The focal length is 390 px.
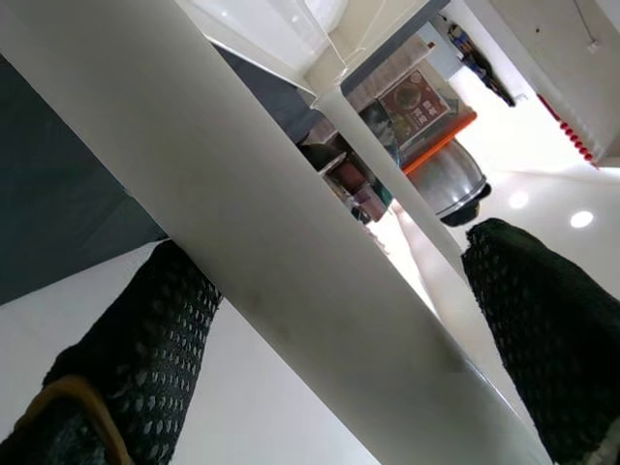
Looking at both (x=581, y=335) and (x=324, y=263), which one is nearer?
(x=581, y=335)

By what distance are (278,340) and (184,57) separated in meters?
0.060

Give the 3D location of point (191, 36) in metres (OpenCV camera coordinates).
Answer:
(-0.024, -0.038, 0.078)

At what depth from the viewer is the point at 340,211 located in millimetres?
88

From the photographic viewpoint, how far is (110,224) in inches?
18.76

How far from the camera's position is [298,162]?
86 mm

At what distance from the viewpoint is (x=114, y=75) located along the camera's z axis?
7.0 cm

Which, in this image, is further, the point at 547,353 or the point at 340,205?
the point at 340,205

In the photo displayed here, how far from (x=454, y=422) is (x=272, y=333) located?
0.042 m

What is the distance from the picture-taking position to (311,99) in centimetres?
48.8

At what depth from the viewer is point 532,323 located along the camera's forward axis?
2.72 inches

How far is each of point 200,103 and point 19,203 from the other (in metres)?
0.278

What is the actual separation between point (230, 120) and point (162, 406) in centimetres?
5.3

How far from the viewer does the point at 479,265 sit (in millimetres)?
90

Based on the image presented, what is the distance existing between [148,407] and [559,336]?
0.215 feet

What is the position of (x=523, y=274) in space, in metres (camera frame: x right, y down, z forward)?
(0.040, 0.009, 0.073)

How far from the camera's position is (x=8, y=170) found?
0.234 m

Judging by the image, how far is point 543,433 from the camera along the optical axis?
0.067 meters

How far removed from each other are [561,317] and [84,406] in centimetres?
7.4

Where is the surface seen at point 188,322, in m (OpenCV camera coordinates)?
(-0.024, 0.018, 0.077)

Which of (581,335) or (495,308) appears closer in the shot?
(581,335)
